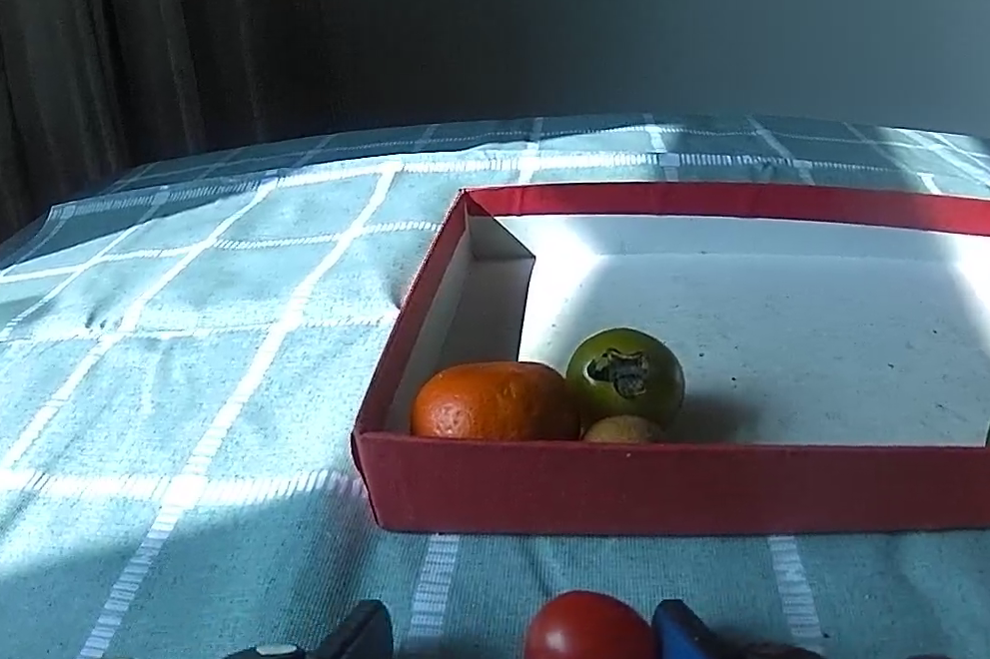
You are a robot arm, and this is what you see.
If you counted objects on each side of the photo's vertical midline, which side's count, left or right, would include the red box at pixel (825,487)?
Answer:
right
Tearing strips off a print of this image starting at its bottom, which of the orange at pixel (493,399) or the red tomato at pixel (590,652) is torn away first?
Answer:
the red tomato
